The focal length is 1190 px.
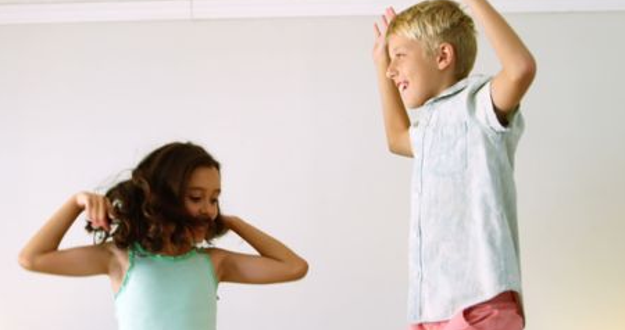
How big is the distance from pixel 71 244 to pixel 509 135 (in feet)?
6.24

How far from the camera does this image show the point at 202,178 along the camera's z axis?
7.60ft

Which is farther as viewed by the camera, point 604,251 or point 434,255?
point 604,251

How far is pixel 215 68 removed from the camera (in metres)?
3.84

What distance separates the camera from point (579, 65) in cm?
386

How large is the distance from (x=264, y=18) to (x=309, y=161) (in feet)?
1.68

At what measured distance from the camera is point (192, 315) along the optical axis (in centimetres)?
224

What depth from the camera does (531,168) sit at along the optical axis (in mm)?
3747

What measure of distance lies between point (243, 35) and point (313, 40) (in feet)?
0.74

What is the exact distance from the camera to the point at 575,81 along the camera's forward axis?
3.84m

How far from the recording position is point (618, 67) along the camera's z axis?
386 centimetres

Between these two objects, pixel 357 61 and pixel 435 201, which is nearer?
pixel 435 201

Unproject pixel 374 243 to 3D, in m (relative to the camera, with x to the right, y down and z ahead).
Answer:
(0.19, 0.24, 3.68)

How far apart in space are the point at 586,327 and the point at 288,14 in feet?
4.46

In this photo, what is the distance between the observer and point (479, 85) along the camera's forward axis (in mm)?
2121

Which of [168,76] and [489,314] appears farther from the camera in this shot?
[168,76]

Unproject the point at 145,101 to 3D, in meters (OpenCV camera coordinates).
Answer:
(-0.54, -0.20, 3.81)

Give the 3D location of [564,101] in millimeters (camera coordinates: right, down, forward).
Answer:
(800, -201, 3817)

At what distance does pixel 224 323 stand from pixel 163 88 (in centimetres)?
80

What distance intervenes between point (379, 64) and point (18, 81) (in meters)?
1.84

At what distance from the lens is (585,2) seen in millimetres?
3891
